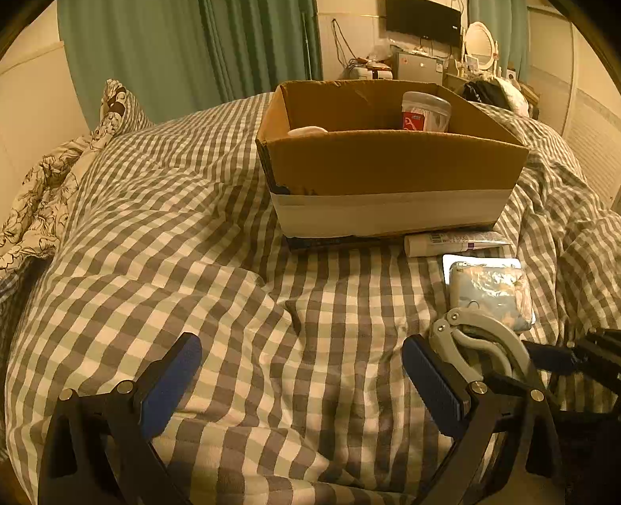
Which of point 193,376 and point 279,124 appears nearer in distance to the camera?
point 193,376

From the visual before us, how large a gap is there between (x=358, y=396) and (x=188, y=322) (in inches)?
4.34

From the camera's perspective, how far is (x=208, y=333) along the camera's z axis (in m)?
0.122

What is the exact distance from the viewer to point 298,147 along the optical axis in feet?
0.445

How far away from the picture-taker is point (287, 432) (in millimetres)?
97

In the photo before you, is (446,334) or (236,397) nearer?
(236,397)

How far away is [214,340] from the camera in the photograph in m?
0.121

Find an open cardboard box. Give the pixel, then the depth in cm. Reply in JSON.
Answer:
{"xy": [390, 165], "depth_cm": 14.6}

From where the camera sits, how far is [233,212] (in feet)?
0.864

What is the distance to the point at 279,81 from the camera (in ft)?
5.934

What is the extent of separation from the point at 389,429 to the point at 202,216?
0.758 ft

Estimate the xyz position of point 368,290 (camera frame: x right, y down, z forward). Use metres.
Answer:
(0.046, 0.030, 0.190)

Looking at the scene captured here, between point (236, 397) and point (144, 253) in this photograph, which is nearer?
point (236, 397)

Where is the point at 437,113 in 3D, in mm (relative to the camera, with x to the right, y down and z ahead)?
(150, -165, 225)

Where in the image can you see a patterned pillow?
(116,110)

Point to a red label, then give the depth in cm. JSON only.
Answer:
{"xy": [412, 121], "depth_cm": 23.8}

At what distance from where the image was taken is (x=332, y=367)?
14.9 cm

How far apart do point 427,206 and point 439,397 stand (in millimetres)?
143

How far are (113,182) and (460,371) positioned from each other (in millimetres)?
474

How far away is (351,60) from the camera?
1600 mm
